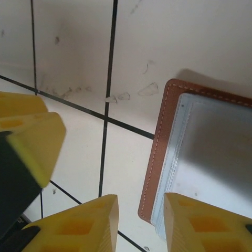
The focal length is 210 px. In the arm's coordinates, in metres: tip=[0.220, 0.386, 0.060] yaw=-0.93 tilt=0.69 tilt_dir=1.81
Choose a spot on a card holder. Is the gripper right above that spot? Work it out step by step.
Card holder: at (231, 147)
Where the gripper would land: (177, 176)
Error right in the picture ≈ 0.028 m
Error up in the picture ≈ 0.023 m
Picture right, in the arm's axes = (cos(yaw), sin(yaw)) = (cos(-0.93), sin(-0.93)) = (0.598, -0.802)
Picture up, in the arm's axes = (-sin(yaw), cos(yaw)) = (0.802, 0.598)
Move = error right * picture right + error up * picture up = 0.028 * (0.598, -0.802) + 0.023 * (0.802, 0.598) = (0.035, -0.009) m
New position = tip + move = (0.220, 0.386) + (0.035, -0.009) = (0.255, 0.377) m
Length of the move = sqrt(0.035^2 + (-0.009)^2) = 0.036 m
Lined up (within 0.02 m)? 0.036 >= 0.02, so no
